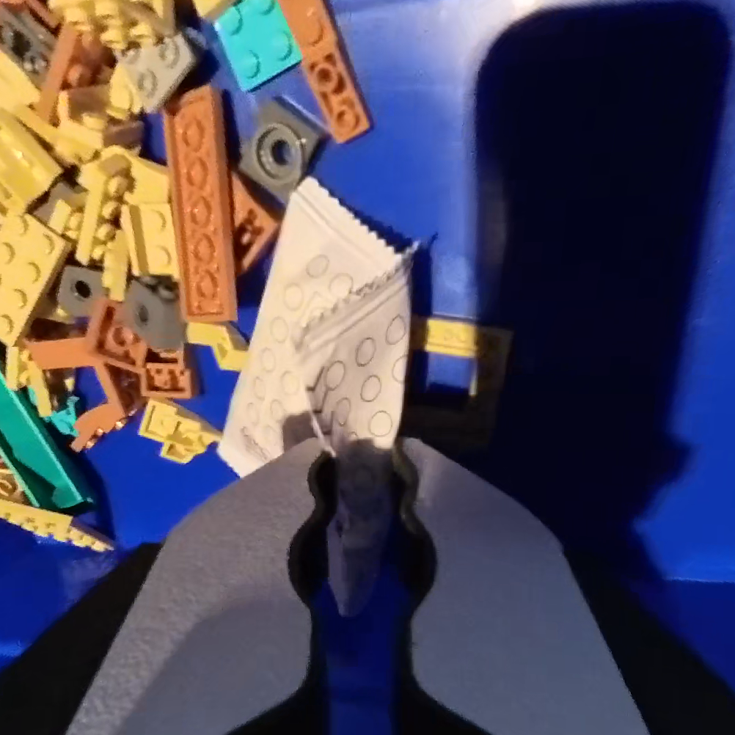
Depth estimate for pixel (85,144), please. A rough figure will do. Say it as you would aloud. fifteen centimetres
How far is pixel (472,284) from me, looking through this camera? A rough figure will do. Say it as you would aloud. fifteen centimetres
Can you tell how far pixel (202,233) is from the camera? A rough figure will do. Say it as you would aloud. fifteen centimetres
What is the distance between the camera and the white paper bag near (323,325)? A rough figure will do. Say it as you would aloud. twelve centimetres
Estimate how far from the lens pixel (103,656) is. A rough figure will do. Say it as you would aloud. seven centimetres
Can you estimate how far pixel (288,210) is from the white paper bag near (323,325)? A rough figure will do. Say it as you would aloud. four centimetres
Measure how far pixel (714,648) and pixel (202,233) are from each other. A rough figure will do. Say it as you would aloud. sixteen centimetres
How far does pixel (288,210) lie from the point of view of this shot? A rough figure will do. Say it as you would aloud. fifteen centimetres
